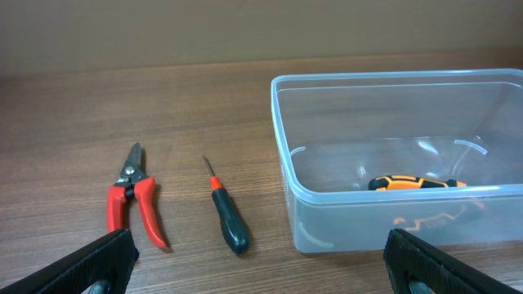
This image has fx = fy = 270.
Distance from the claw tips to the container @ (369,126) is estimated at 30.7 cm.
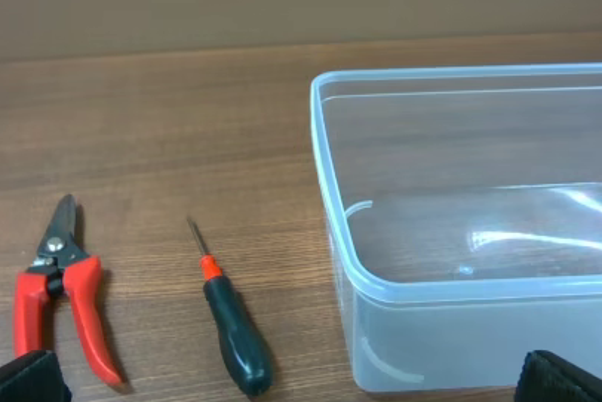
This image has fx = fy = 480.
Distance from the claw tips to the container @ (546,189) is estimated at 34.8 cm.
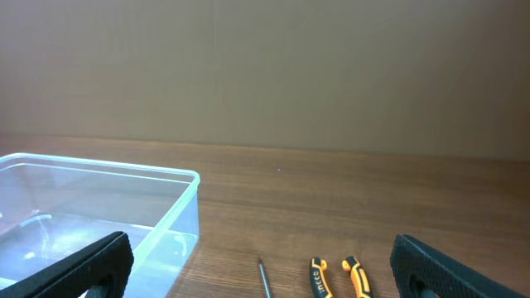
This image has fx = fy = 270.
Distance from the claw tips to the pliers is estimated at 25.1 cm.
